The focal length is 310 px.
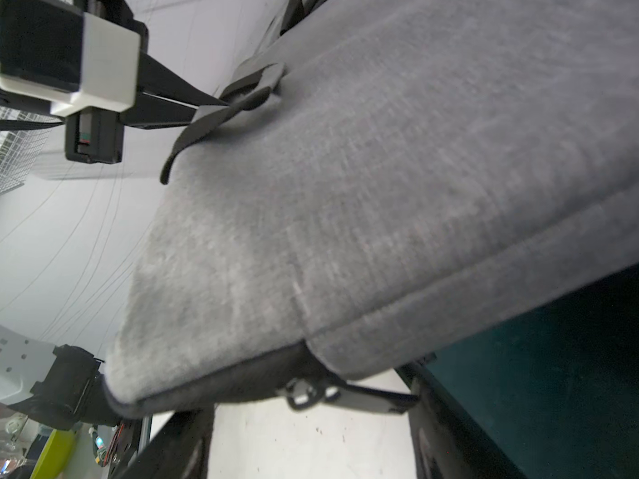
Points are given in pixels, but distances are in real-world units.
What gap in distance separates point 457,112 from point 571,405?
0.350ft

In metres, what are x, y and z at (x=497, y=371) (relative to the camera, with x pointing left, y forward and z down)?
(-0.073, 0.133, 0.050)

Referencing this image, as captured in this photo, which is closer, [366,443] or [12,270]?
[366,443]

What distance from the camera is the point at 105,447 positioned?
494 millimetres

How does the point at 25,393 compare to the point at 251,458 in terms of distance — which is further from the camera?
the point at 25,393

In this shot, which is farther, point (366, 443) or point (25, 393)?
point (25, 393)

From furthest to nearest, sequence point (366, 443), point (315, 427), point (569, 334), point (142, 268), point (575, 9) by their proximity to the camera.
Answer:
1. point (315, 427)
2. point (366, 443)
3. point (569, 334)
4. point (142, 268)
5. point (575, 9)

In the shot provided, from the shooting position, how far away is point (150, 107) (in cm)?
20.2

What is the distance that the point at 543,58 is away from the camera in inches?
2.50

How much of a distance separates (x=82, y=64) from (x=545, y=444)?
227mm

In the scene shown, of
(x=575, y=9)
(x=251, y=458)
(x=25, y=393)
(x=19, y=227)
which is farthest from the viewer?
(x=19, y=227)

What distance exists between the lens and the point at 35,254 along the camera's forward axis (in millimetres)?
624

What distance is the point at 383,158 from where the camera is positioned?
70mm

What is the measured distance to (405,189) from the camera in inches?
2.51

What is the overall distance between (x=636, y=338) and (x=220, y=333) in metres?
0.131

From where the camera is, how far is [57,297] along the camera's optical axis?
0.671m

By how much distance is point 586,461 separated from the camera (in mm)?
104

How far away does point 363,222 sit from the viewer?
0.065 m

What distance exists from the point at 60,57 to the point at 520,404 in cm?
22.5

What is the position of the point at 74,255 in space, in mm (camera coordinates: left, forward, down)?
(549, 654, 32)

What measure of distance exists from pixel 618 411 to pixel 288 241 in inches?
4.60

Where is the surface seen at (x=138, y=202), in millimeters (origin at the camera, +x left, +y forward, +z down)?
(413, 669, -81)

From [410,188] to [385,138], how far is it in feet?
0.054
